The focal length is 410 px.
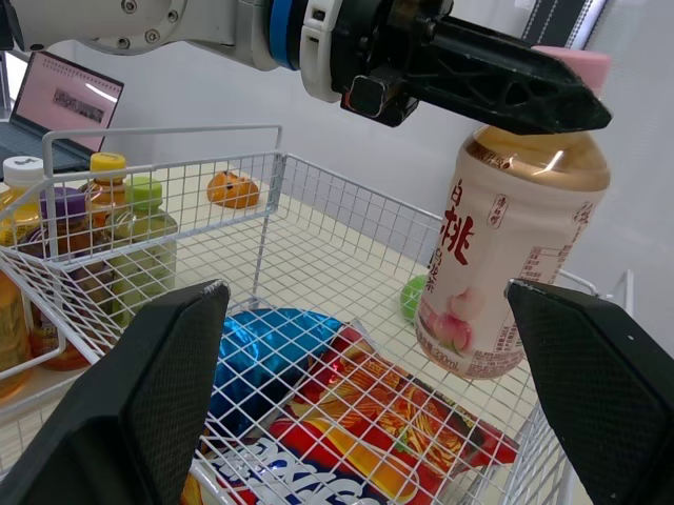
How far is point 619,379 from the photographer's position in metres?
0.065

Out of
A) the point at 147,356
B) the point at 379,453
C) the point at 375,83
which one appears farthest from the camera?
the point at 379,453

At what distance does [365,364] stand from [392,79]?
24.4cm

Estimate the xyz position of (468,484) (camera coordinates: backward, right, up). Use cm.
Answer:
(-29.3, 9.4, -16.5)

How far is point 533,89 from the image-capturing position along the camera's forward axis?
147mm

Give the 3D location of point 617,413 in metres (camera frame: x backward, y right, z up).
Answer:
(-0.065, 0.045, -0.025)

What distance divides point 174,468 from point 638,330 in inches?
3.27

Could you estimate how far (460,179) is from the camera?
6.78 inches

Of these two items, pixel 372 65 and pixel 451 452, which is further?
pixel 451 452

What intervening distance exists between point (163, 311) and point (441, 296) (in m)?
0.148

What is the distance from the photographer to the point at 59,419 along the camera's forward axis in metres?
0.057

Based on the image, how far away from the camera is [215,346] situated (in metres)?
0.093

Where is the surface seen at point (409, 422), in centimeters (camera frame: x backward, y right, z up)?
(-29.6, 5.2, -12.1)

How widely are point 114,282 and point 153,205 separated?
0.066 meters

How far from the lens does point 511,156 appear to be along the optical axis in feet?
0.508

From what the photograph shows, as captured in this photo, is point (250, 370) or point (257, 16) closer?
point (257, 16)

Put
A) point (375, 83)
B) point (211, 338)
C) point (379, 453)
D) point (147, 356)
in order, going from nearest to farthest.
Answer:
point (147, 356)
point (211, 338)
point (375, 83)
point (379, 453)

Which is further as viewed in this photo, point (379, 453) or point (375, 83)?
point (379, 453)

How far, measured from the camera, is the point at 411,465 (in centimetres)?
27.5

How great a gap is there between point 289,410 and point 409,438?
0.288 ft

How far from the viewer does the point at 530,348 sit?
0.094m

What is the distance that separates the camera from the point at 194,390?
0.079 m

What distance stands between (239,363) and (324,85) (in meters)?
0.216
